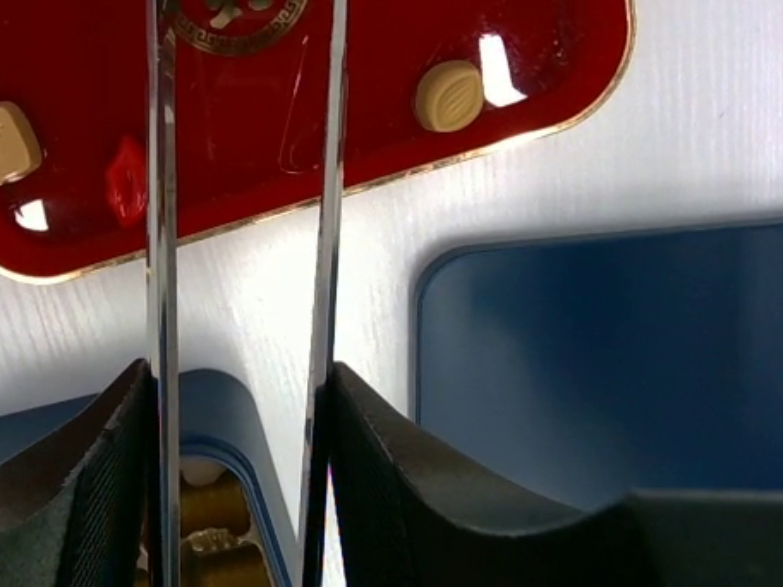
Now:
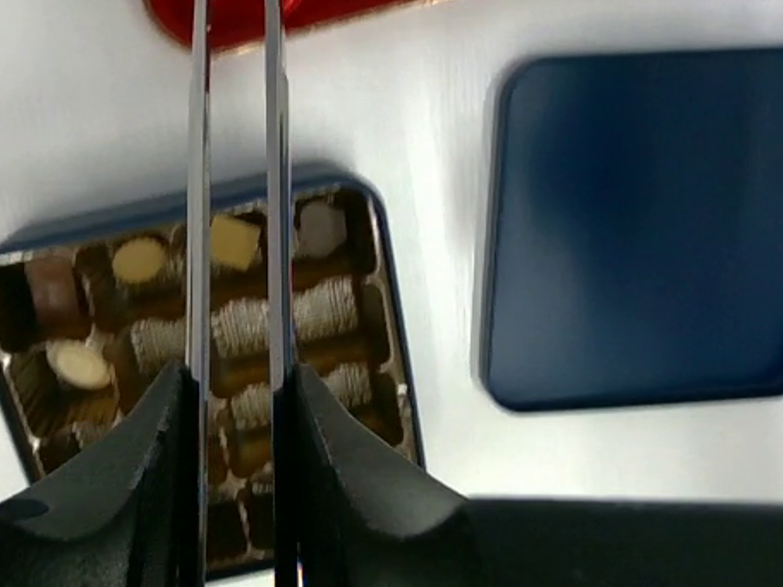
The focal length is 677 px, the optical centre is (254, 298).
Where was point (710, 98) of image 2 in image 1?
[685, 283]
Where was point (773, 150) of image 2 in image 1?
[771, 338]
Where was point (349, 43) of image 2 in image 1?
[221, 243]
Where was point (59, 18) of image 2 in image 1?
out of view
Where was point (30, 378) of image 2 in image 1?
out of view
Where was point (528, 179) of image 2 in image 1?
[455, 382]
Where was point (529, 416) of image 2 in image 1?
out of view
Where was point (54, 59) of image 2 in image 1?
out of view
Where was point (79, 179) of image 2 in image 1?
out of view
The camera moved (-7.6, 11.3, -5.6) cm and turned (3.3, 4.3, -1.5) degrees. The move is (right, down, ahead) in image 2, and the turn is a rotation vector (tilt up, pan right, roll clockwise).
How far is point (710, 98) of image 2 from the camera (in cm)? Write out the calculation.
In image 1: (685, 283)
Lens distortion: small
Corrected for the turn = (685, 283) rotated by (-3.3, -4.3, 1.5) degrees = (617, 332)
Disparity in y = 332 - 98 = 234 px
Pixels from centre = 332 - 298 = 34 px
Depth = (focal length · move down - pixels from centre · move ahead) / disparity = (677 · 11.3 - 34 · (-5.6)) / 234 = (7650.1 - (-190.4)) / 234 = 7840.5 / 234 = 33.5 cm
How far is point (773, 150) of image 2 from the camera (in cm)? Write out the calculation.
In image 1: (771, 338)
Lens distortion: too large to triangulate
Estimated depth ≈ 33.9 cm
